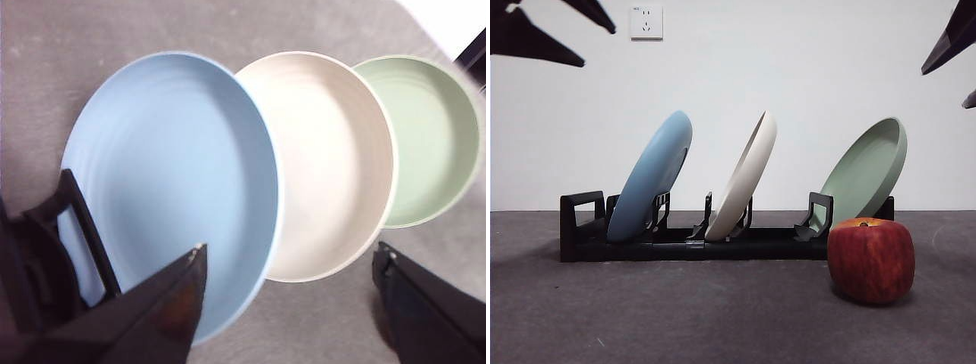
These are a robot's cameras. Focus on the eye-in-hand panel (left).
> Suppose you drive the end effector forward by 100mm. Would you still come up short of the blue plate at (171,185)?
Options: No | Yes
Yes
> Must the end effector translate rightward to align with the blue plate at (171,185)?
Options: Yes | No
No
